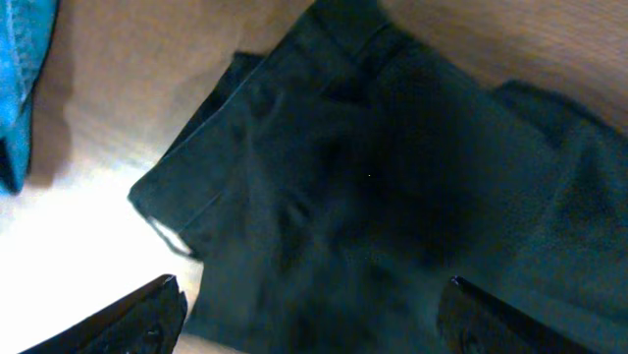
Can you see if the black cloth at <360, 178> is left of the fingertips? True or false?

false

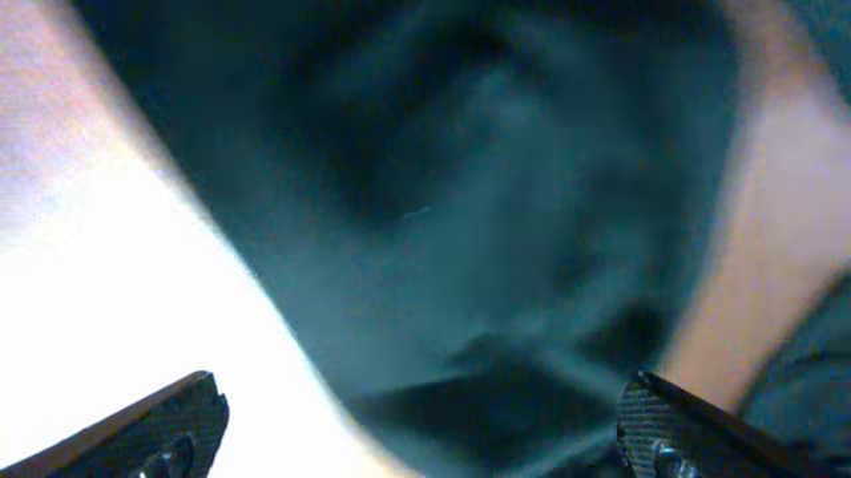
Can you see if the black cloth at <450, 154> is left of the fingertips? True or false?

false

